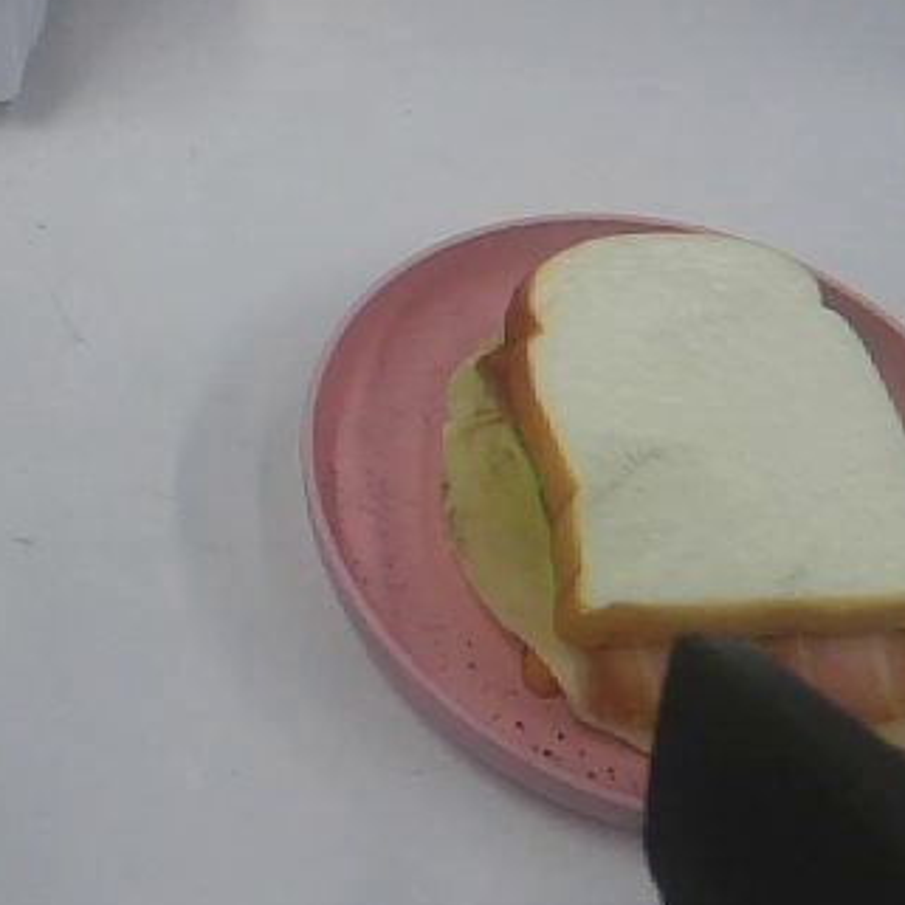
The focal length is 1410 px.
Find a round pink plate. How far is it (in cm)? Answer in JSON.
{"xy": [432, 314], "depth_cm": 45.8}
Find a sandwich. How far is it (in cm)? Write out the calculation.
Pixel: (678, 449)
Edges: (501, 622), (895, 413)
Size in the image = sqrt((895 - 501)^2 + (622 - 413)^2) = 446 px
Real size ≈ 12.7 cm
Distance from the camera = focal length * real size / size in the image = 1410 * 12.7 / 446 = 40.2 cm
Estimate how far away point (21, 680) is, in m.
0.389
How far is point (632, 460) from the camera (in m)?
0.384
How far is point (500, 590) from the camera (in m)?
0.392
